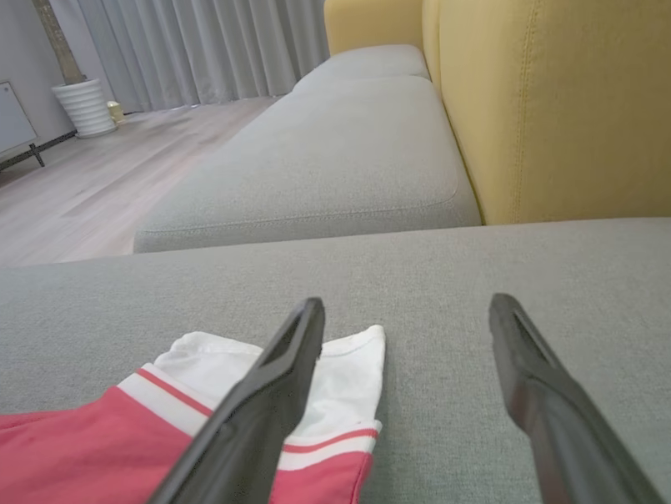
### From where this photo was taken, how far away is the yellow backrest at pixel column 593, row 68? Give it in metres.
It's roughly 0.418 m from the lens.

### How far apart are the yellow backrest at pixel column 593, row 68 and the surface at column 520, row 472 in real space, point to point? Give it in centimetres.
Somewhere around 43.2 cm.

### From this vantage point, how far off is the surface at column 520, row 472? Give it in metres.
It's 0.191 m away.

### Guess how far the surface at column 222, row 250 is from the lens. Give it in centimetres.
Depth: 49.0 cm.

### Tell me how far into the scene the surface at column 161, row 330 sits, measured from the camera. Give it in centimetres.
Maybe 35.3 cm.

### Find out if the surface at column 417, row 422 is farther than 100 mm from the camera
Yes.

